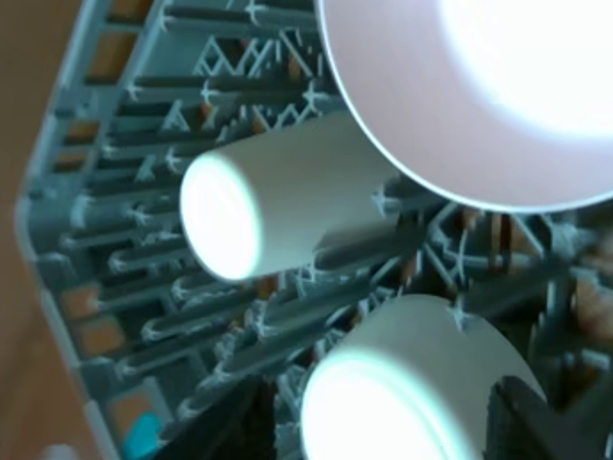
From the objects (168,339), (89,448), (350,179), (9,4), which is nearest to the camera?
(350,179)

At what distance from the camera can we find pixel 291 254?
252mm

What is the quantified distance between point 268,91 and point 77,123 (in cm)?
18.6

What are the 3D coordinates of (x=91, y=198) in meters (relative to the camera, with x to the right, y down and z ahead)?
(-0.173, -0.026, 0.496)

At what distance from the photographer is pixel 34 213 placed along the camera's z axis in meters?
0.49

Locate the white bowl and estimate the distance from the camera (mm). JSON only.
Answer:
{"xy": [392, 421], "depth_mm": 229}

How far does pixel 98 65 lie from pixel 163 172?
0.13 meters

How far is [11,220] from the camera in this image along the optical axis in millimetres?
611

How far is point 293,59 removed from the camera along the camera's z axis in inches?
13.91

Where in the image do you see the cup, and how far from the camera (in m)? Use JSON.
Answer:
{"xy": [275, 214], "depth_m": 0.241}

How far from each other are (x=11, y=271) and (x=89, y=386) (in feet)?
1.00

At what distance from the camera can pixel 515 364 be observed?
0.808 ft

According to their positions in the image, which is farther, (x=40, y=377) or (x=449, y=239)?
(x=40, y=377)

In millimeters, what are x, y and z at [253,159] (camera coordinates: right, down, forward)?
(-21, -30, 244)

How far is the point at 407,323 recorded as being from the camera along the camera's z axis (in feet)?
0.84

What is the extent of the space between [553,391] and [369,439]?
93 mm

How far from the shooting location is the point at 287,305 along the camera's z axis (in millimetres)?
297

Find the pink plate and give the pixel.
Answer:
[580, 20]

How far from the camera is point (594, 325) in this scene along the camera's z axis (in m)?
0.25

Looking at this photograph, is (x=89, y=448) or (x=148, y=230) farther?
(x=89, y=448)
